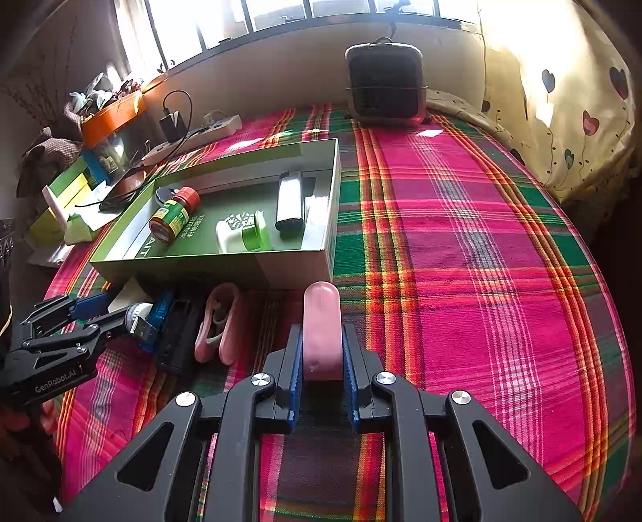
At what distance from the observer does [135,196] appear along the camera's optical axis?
32.6cm

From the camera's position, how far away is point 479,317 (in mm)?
120

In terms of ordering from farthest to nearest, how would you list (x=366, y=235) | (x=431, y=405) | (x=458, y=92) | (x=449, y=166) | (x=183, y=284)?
(x=458, y=92) > (x=449, y=166) > (x=366, y=235) > (x=183, y=284) > (x=431, y=405)

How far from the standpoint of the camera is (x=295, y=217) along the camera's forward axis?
0.18 m

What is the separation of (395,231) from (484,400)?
127 mm

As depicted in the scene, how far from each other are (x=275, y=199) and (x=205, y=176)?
0.349 ft

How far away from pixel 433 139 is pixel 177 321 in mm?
349

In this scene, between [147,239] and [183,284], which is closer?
[183,284]

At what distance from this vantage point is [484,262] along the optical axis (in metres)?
0.14

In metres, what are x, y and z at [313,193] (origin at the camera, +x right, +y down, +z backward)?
(-0.005, -0.069, -0.216)

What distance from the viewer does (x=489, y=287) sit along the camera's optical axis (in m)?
0.13

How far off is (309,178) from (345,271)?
12.2cm

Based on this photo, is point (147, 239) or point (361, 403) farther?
point (147, 239)

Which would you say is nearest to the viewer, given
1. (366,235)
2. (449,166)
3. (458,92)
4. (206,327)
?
(206,327)

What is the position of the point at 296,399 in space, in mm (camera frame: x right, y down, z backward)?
(-8, 45, -76)

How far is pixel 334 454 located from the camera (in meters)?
0.09

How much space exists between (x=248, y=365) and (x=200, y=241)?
128mm

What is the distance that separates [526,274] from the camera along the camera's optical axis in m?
0.13

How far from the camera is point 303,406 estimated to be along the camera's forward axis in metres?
0.11

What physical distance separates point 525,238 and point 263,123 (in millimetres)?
476

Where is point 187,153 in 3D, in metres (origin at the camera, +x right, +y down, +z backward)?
(-0.268, -0.234, -0.411)

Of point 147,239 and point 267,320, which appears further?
point 147,239

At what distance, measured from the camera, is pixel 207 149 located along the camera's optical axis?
0.39 m
